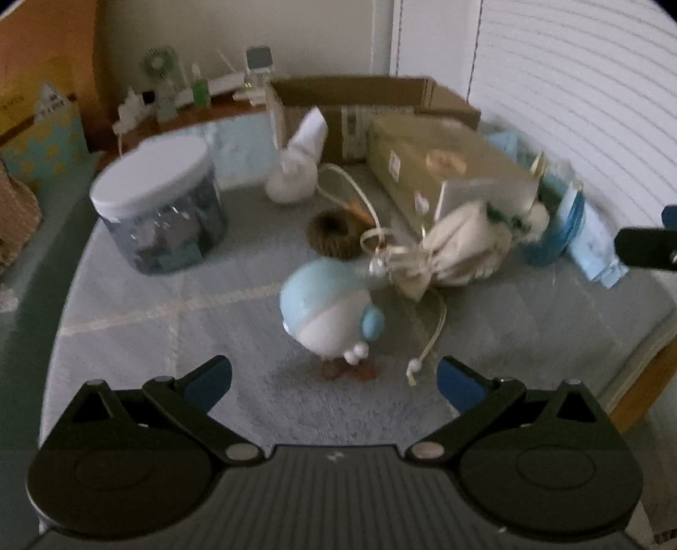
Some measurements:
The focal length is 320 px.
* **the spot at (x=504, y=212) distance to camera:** 20.9 cm
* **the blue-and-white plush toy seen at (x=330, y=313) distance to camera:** 14.4 cm
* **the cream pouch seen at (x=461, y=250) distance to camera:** 16.0 cm
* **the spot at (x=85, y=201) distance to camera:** 48.7 cm
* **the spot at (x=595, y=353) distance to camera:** 16.1 cm
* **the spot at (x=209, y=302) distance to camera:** 19.6 cm
